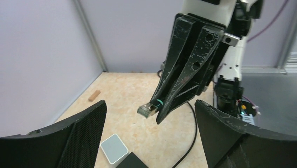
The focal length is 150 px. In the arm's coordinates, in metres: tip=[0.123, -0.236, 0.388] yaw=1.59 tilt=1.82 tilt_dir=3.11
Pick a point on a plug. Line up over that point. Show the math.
Plug: at (147, 110)
Going straight down, the gripper lands at: (152, 108)
Gap right in the image ≈ -0.003 m
Gap up in the image ≈ -0.007 m
Image right, in the arm's axes = (cos(yaw), sin(yaw)) = (cos(1.59), sin(1.59)) = (-0.019, 1.000)
Image up, in the arm's axes = (-sin(yaw), cos(yaw)) = (-1.000, -0.019)
Move = gap right × image right + gap up × image up = -0.003 × (-0.019, 1.000) + (-0.007) × (-1.000, -0.019) = (0.007, -0.003) m
Target = tip + move = (0.123, -0.236) + (0.007, -0.003) = (0.130, -0.239) m
Length of the move = √(0.007² + (-0.003)²) = 0.008 m
Lined up already (within 0.02 m)? 0.008 < 0.02, so yes
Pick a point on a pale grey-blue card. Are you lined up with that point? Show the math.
Pale grey-blue card: at (113, 148)
Going straight down, the gripper lands at: (152, 108)
Gap right in the image ≈ -0.205 m
Gap up in the image ≈ 0.189 m (measured parallel to the ground, though from here the point appears below the landing spot)
Image right, in the arm's axes = (cos(yaw), sin(yaw)) = (cos(1.59), sin(1.59)) = (-0.019, 1.000)
Image up, in the arm's axes = (-sin(yaw), cos(yaw)) = (-1.000, -0.019)
Move = gap right × image right + gap up × image up = -0.205 × (-0.019, 1.000) + 0.189 × (-1.000, -0.019) = (-0.185, -0.209) m
Target = tip + move = (0.123, -0.236) + (-0.185, -0.209) = (-0.062, -0.445) m
Length of the move = √((-0.185)² + (-0.209)²) = 0.279 m
Lined up (within 0.02 m)? 0.279 ≥ 0.02, so no
